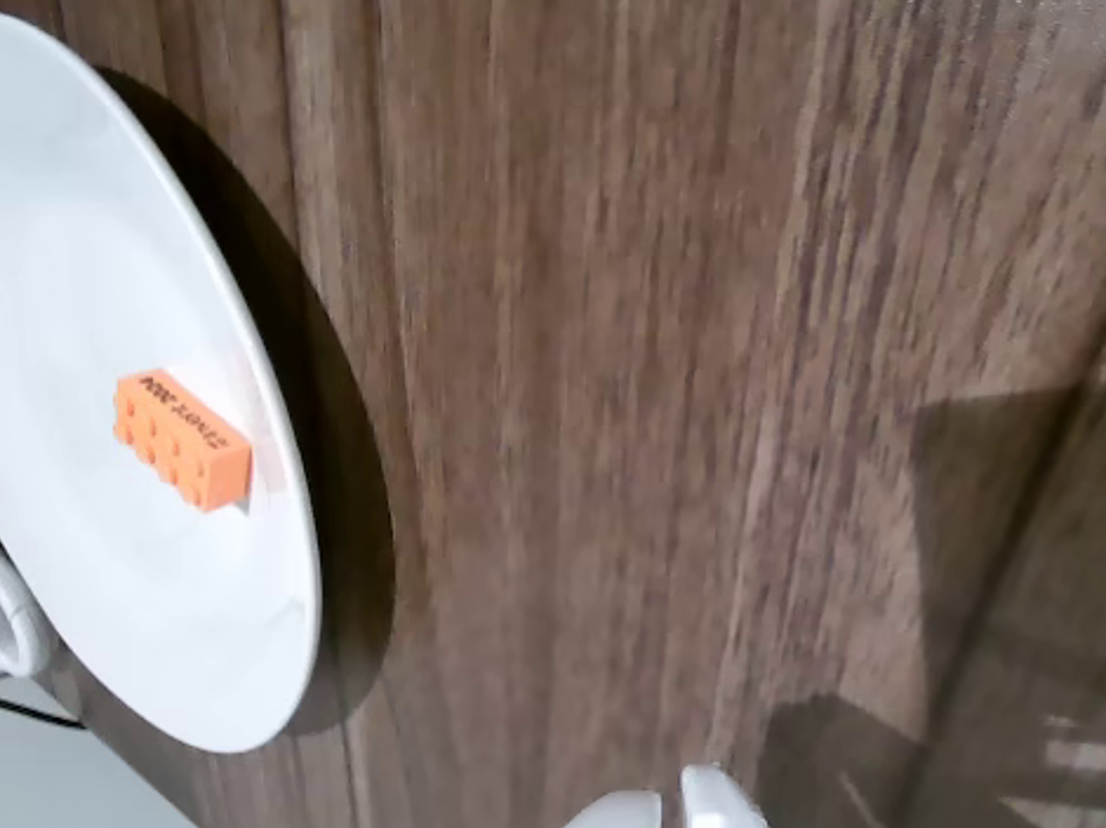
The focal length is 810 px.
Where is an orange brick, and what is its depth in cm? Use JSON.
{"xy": [198, 455], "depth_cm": 19.0}
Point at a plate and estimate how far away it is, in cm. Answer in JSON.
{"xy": [62, 269], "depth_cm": 22.4}
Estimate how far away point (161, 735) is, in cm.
32.4
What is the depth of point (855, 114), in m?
0.099
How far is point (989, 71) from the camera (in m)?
0.089
